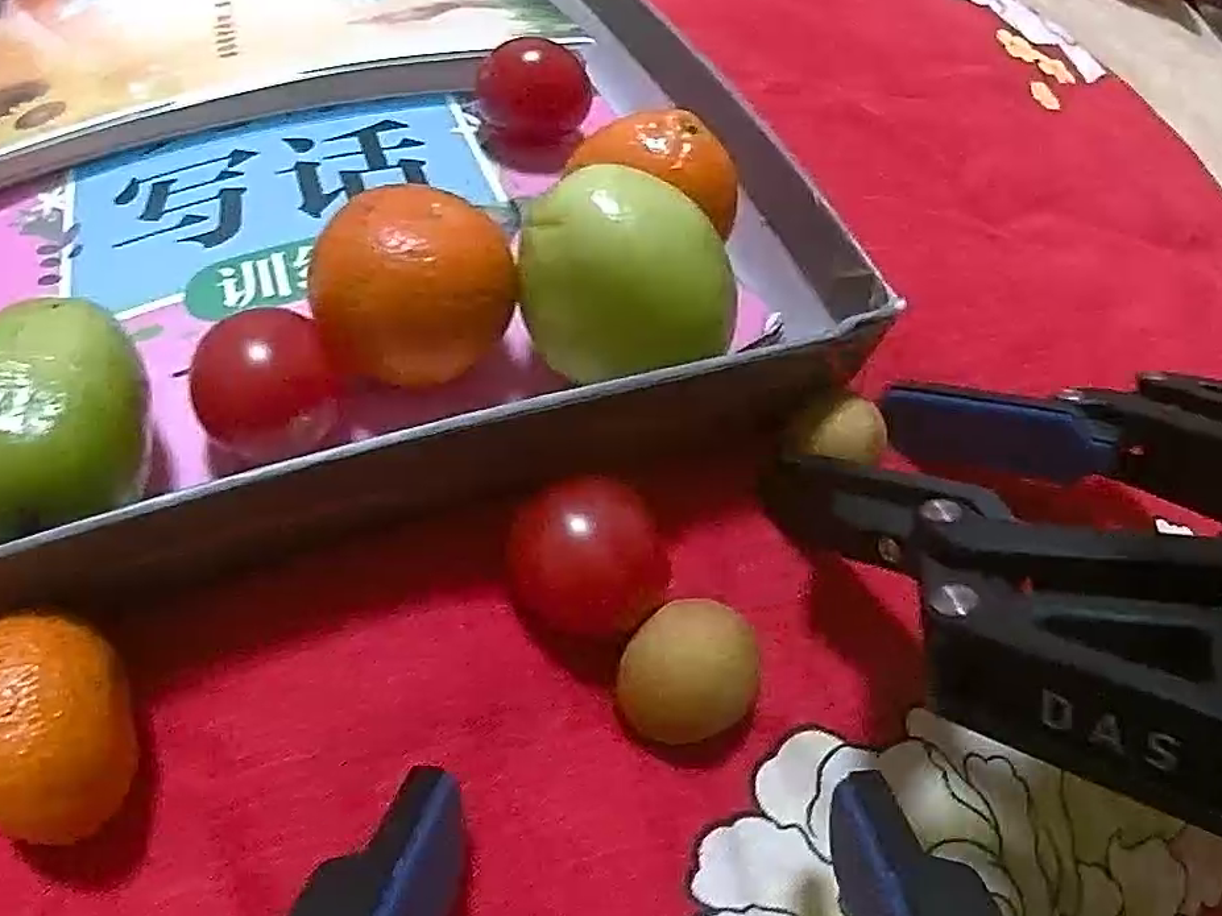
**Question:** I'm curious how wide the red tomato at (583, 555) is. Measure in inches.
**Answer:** 1.1 inches.

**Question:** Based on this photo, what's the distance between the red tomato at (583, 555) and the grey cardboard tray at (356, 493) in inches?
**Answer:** 1.6 inches.

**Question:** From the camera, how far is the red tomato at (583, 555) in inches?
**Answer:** 5.5 inches.

